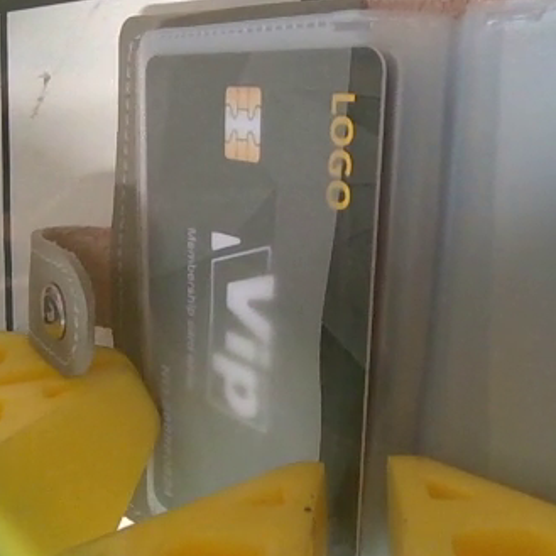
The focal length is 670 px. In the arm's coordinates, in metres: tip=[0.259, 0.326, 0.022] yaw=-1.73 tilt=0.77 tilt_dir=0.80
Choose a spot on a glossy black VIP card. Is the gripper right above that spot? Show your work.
Glossy black VIP card: at (262, 139)
Spot straight below the gripper: (357, 493)
Gap right in the image ≈ -0.014 m
Gap up in the image ≈ 0.049 m
Image right, in the arm's axes = (cos(yaw), sin(yaw)) = (cos(-1.73), sin(-1.73)) = (-0.159, -0.987)
Image up, in the arm's axes = (-sin(yaw), cos(yaw)) = (0.987, -0.159)
Move = gap right × image right + gap up × image up = -0.014 × (-0.159, -0.987) + 0.049 × (0.987, -0.159) = (0.051, 0.006) m
Goal = tip + move = (0.259, 0.326) + (0.051, 0.006) = (0.310, 0.332) m
Length of the move = √(0.051² + 0.006²) = 0.051 m
Lined up (within 0.02 m)? 0.051 ≥ 0.02, so no
